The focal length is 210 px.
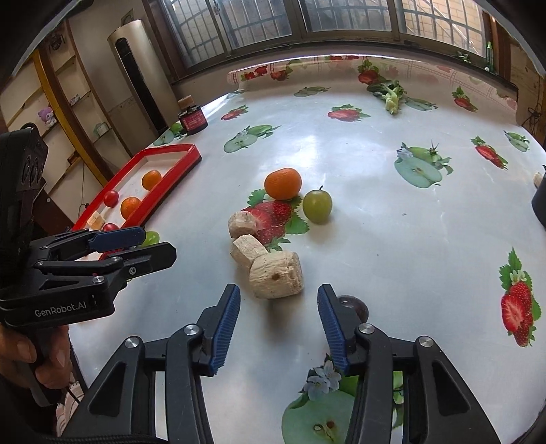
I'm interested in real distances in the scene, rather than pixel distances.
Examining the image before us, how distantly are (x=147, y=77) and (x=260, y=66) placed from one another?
5.232ft

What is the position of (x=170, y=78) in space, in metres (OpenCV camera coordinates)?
(-1.069, -1.556, 1.438)

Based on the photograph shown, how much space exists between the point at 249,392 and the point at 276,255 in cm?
9.6

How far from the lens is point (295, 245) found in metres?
0.174

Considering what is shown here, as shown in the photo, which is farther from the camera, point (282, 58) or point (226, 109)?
point (282, 58)

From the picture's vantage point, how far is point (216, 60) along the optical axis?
1294 millimetres

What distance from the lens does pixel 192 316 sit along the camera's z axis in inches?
6.06

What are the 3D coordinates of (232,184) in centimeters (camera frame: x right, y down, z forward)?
(-5.5, -6.1, 24.6)

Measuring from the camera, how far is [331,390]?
10.2 centimetres

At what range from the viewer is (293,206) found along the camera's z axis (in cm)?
20.1

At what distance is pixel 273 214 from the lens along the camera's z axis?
0.201 metres

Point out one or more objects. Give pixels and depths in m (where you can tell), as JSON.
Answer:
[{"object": "dark plum", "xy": [357, 305]}, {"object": "biggest beige chunk", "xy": [276, 275], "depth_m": 0.126}]

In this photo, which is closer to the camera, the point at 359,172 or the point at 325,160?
the point at 359,172

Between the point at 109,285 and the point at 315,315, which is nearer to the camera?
the point at 109,285

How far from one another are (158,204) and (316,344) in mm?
268

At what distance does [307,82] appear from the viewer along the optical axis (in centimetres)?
46.6

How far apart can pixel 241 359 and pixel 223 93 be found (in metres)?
1.933

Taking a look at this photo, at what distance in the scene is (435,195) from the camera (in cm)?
16.8
